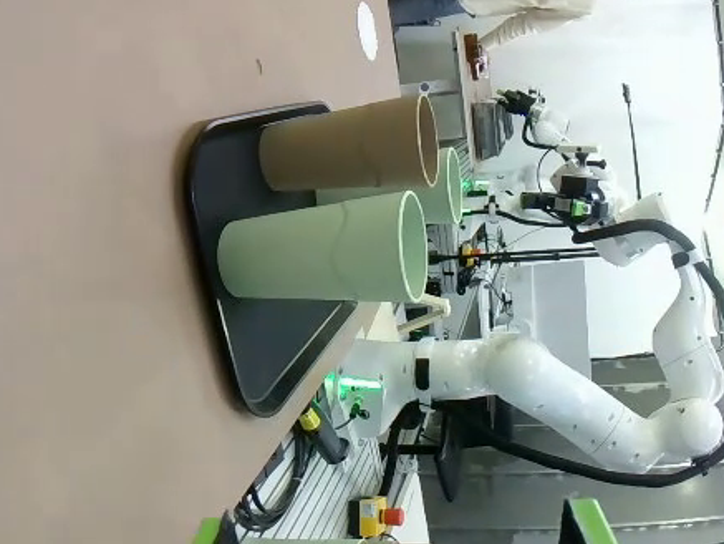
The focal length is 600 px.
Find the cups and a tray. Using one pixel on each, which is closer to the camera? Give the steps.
Cups: pixel (322, 247), depth ≈ 42.8 cm
Tray: pixel (242, 355), depth ≈ 52.0 cm
Comparison: 42.8 < 52.0
Closer to the camera: cups
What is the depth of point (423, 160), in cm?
51.3
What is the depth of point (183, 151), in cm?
43.2
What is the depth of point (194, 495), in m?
0.42
